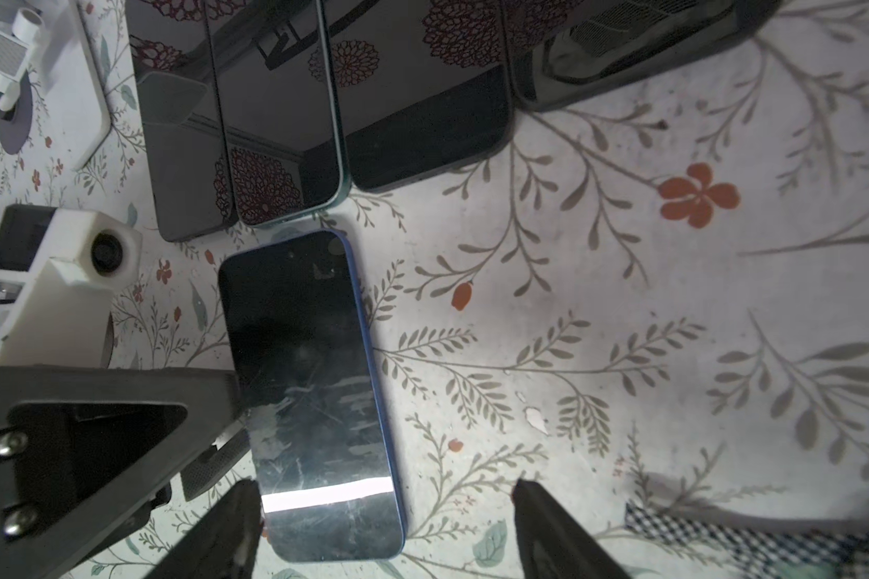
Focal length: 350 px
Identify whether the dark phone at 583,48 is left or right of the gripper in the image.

Right

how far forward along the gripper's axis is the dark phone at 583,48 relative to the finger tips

2.9 inches

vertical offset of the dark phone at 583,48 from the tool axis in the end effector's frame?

Up 4.2 inches

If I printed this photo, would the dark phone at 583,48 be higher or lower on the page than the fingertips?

Higher

